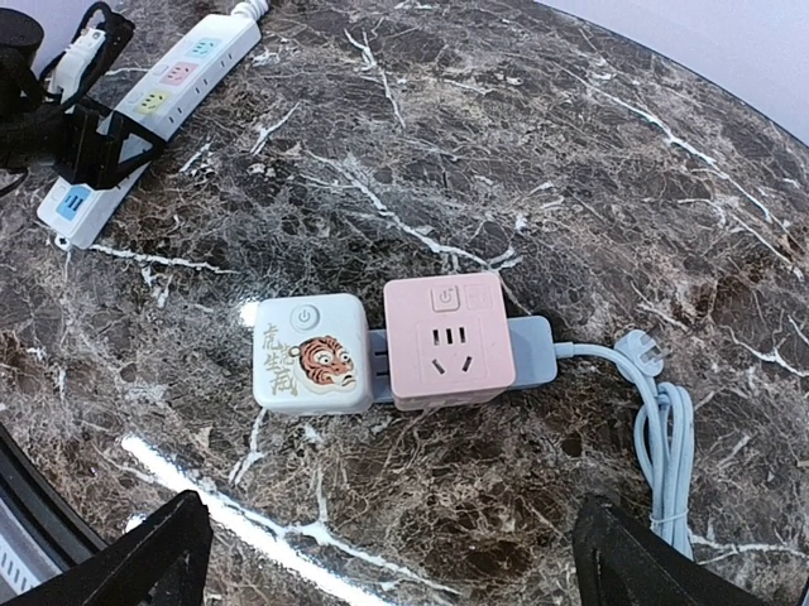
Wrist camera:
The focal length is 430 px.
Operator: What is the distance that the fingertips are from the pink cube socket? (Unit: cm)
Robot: 11.4
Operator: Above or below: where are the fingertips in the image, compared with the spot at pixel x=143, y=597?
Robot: above
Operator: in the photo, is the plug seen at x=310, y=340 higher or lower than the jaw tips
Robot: higher
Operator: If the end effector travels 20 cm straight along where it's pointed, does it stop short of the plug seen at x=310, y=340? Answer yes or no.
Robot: no
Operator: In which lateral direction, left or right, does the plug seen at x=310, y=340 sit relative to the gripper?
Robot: left
